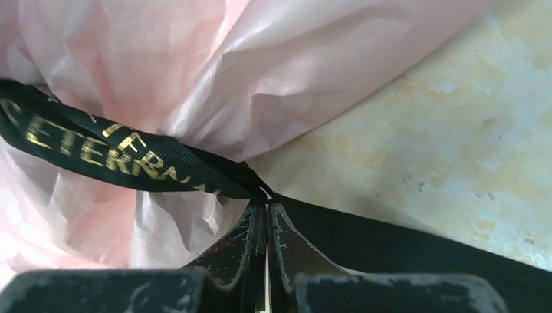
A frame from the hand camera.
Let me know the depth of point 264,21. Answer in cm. 11.3 cm.
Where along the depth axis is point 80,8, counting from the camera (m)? 0.119 m from the camera.
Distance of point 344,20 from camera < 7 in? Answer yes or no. Yes
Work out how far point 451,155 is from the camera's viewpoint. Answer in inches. 5.8 in or so.
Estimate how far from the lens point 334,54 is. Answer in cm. I'd say 13.0 cm.
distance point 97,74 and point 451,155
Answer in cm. Around 15.2 cm.
